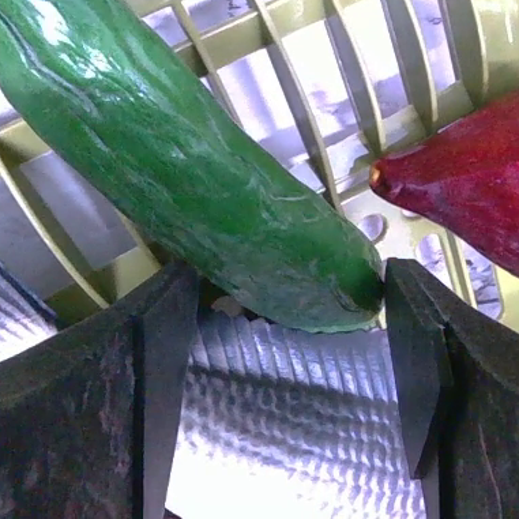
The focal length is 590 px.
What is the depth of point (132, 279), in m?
0.148
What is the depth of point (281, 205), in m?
0.113
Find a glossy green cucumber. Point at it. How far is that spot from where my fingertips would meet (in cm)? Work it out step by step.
Where the fingertips would meet: at (291, 269), depth: about 14.9 cm
Glossy green cucumber: at (100, 86), depth: about 9.2 cm
Ahead = object depth - fingertip depth = 9.2 - 14.9 = -5.7 cm
Right of the fingertips: about -2.8 cm
Down from the fingertips: about -3.6 cm
Straight-line distance = sqrt(ahead^2 + right^2 + down^2) = sqrt((-5.7)^2 + (-2.8)^2 + (-3.6)^2) = 7.3 cm
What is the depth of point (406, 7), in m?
0.142
